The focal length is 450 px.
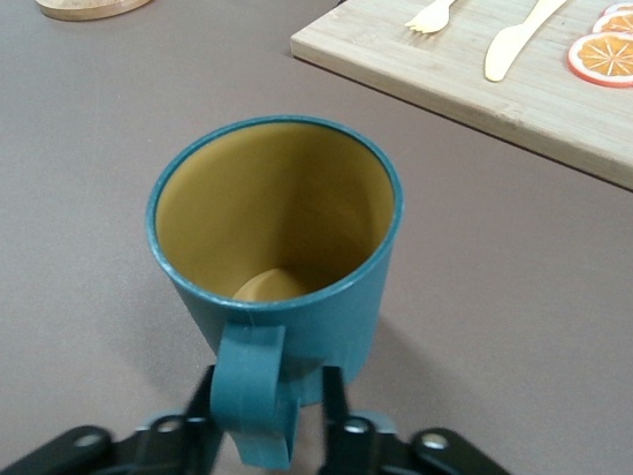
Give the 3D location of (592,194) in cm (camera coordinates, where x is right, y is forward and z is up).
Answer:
(16.5, 27.1, 2.6)

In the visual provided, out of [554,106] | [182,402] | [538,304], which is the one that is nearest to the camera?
[182,402]

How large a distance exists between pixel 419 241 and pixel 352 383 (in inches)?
3.57

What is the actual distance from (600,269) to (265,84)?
10.33 inches

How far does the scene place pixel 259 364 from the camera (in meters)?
0.121

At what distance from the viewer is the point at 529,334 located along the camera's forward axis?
0.215 metres

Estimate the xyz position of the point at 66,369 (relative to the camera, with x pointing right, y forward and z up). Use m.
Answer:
(-0.121, 0.210, -0.064)

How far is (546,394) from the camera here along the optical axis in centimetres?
19.7

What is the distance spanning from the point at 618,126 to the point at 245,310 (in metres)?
0.281

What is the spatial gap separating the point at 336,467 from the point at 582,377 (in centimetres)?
15.7

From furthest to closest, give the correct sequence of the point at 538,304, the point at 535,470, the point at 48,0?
1. the point at 48,0
2. the point at 538,304
3. the point at 535,470

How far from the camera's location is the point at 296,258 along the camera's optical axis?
0.237 metres

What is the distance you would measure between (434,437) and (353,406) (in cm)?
9.0

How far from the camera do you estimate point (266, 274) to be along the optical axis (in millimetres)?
240

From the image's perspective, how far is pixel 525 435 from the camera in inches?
7.36

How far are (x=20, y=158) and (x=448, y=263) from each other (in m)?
0.298

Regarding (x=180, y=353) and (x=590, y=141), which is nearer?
(x=180, y=353)

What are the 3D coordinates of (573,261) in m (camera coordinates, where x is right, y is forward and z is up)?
(0.137, 0.241, -0.013)

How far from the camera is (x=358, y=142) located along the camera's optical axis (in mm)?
159

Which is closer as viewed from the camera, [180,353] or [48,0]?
[180,353]

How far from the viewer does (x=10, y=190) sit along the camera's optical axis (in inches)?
11.35

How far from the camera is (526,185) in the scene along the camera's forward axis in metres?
0.277
